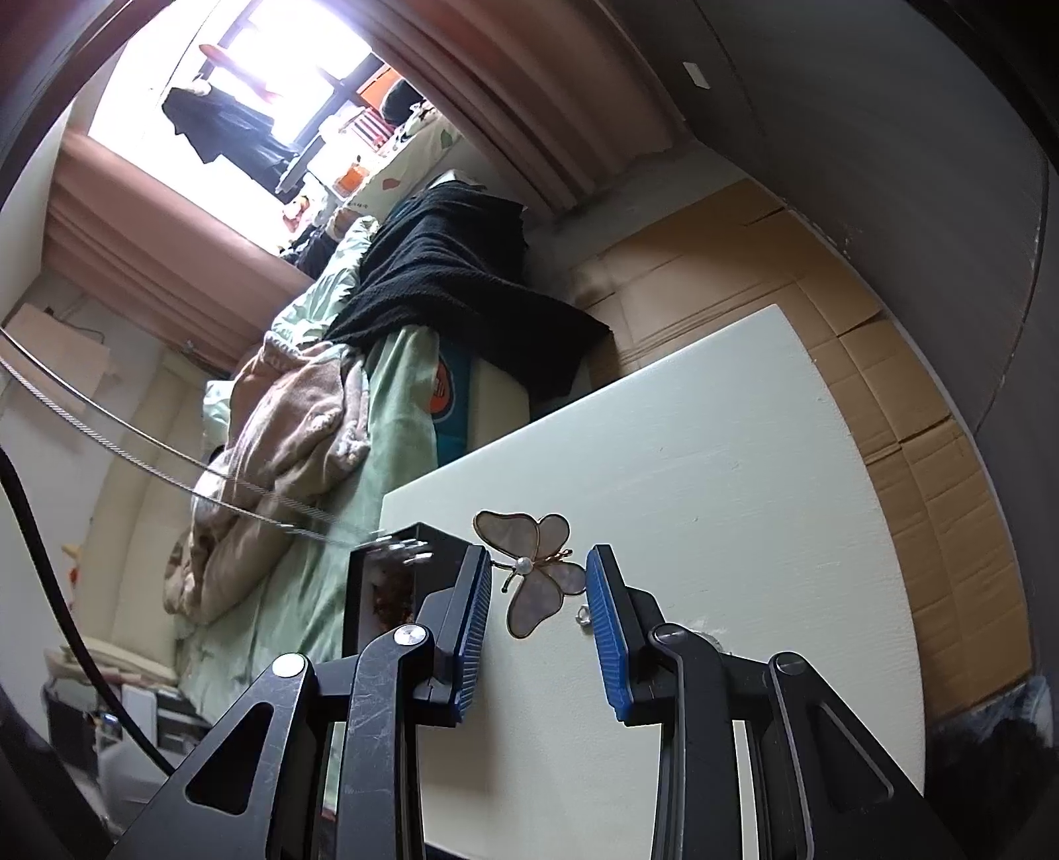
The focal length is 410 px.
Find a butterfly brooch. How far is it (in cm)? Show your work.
Position in the image: (535, 544)
Edge pixels: (517, 513), (551, 614)
Span in pixels = √((551 - 517)² + (614 - 513)²) = 107 px
True span ≈ 3.5 cm
Depth = focal length · true span / span in pixels = 410 · 3.5 / 107 = 13.4 cm
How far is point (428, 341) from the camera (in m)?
0.672
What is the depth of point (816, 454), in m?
0.185
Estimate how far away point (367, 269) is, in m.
1.025
